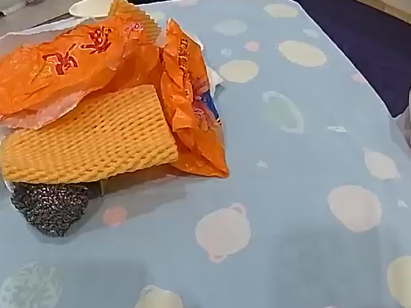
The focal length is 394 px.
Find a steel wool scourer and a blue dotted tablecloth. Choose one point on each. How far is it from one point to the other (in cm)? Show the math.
Steel wool scourer: at (50, 203), depth ≈ 27.9 cm
Blue dotted tablecloth: at (121, 296), depth ≈ 26.6 cm
Gap in the image plane ≈ 8.2 cm
Depth gap = 27.9 − 26.6 = 1.3 cm
Distance = √(gap in the image plane² + depth gap²) = √(8.2² + 1.3²) = 8.3 cm
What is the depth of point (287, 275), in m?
0.257
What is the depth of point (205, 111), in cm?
34.1
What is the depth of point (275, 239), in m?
0.277
